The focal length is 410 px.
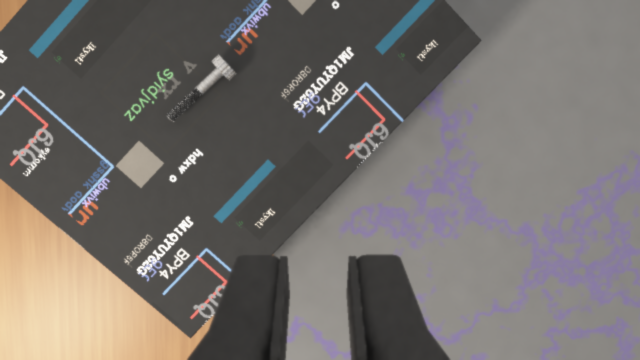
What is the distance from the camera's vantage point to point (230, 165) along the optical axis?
0.688 ft

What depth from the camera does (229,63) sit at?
0.666ft

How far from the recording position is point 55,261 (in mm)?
269

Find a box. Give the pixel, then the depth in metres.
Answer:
[224,145], 0.208 metres

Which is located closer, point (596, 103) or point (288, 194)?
point (288, 194)

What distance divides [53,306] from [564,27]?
380 millimetres

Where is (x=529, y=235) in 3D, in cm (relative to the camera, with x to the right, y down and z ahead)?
(14.3, 3.8, 28.1)

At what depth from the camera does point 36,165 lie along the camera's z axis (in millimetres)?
206

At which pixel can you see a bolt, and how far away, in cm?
[203,86], 19.6 cm

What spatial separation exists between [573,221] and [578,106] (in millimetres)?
78

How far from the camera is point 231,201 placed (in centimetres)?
21.2

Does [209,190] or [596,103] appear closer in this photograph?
[209,190]

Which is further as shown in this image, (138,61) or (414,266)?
(414,266)

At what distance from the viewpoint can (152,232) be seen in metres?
0.213

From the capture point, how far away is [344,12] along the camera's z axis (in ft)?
0.663

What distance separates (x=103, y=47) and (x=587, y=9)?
0.286 m

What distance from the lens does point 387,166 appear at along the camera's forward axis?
0.886ft

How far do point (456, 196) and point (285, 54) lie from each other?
0.149m

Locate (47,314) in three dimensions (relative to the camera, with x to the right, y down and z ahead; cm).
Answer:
(-18.2, 9.0, 27.3)
